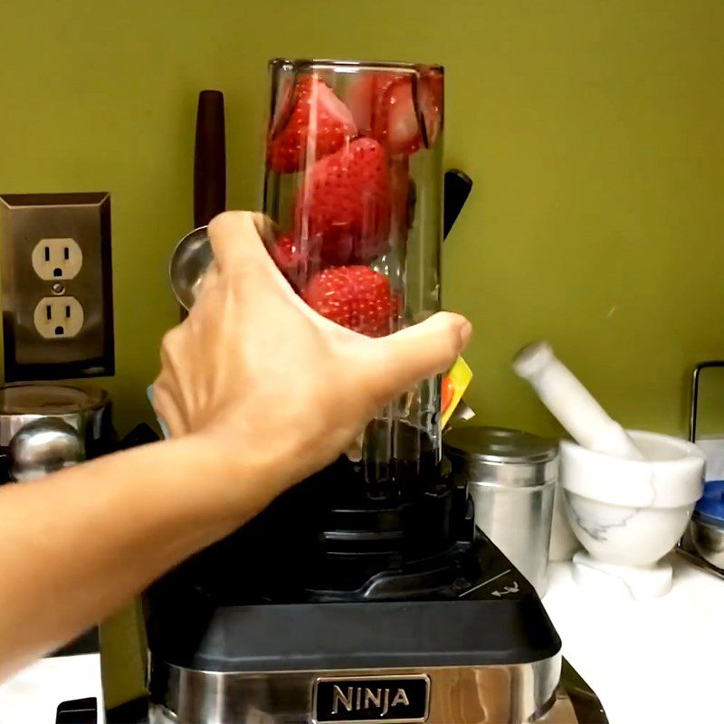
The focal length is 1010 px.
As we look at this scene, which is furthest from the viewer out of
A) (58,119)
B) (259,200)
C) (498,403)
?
(498,403)

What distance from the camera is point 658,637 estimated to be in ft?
2.72

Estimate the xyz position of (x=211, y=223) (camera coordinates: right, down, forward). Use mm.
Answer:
(-89, -82, 595)

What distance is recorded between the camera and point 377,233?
0.60 meters

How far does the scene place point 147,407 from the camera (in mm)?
888

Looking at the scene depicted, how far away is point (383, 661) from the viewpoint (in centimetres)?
54

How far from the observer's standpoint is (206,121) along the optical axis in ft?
2.68

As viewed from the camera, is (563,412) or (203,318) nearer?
(203,318)

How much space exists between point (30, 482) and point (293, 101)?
27 centimetres

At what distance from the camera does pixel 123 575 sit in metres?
0.46

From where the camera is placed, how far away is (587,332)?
0.99 m

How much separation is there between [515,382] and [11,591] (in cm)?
63

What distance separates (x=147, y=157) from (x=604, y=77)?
43 centimetres

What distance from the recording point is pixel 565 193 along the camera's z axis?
0.95 metres

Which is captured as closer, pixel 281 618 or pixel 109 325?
pixel 281 618

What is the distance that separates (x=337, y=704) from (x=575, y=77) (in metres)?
0.63

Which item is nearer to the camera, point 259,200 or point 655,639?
point 259,200

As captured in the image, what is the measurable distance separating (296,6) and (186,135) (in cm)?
14

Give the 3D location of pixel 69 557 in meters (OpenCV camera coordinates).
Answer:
(-0.13, 0.08, 0.44)

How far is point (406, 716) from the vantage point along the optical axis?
1.79 ft

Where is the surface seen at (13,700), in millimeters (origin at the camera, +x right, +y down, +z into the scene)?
(-211, 205, 612)

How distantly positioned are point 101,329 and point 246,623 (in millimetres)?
392

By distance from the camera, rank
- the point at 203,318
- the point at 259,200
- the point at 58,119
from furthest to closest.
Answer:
the point at 58,119 > the point at 259,200 > the point at 203,318
